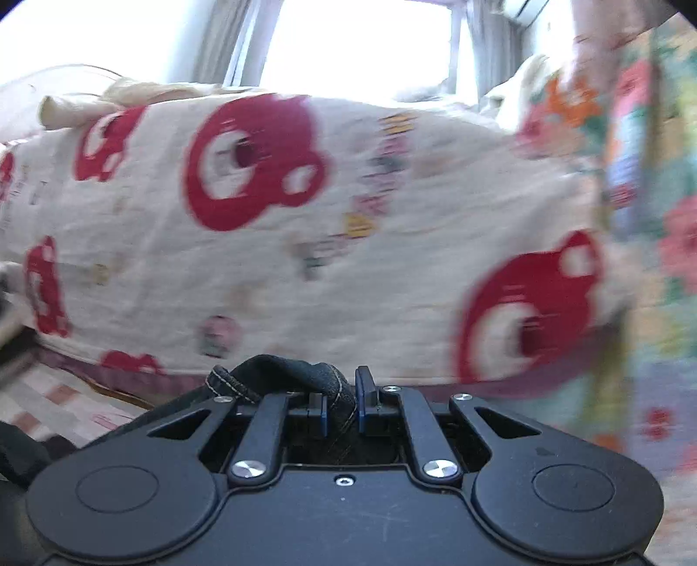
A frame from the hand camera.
- How far into the scene is the jeans at pixel (296,375), counting from the camera? No need to be exact.
- 11 cm.
- Quick one: the spot at pixel (200,531) nearer the lens than the spot at pixel (173,311)? (Y/N)
- Y.
- In terms of depth, which comes first from the camera: the spot at pixel (205,449) or the spot at pixel (317,145)?
- The spot at pixel (205,449).
- For my depth test, please say which of the spot at pixel (199,98) and the spot at pixel (348,67) is the farther object.
- The spot at pixel (348,67).
- Camera-to-spot at pixel (487,74) range? No need to be exact.
- 208 cm.
